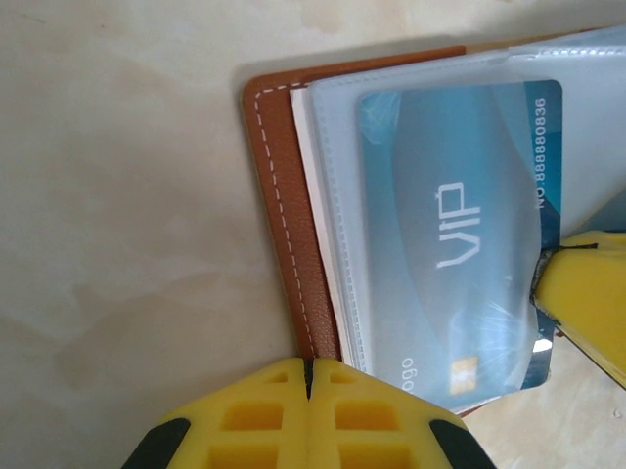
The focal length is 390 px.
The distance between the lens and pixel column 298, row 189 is eight centimetres.
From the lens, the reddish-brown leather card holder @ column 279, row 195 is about eight centimetres away.
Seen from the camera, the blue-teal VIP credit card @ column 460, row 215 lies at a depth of nine centimetres.
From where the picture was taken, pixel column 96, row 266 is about seven centimetres away.
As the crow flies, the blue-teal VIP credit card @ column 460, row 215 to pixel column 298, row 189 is four centimetres.
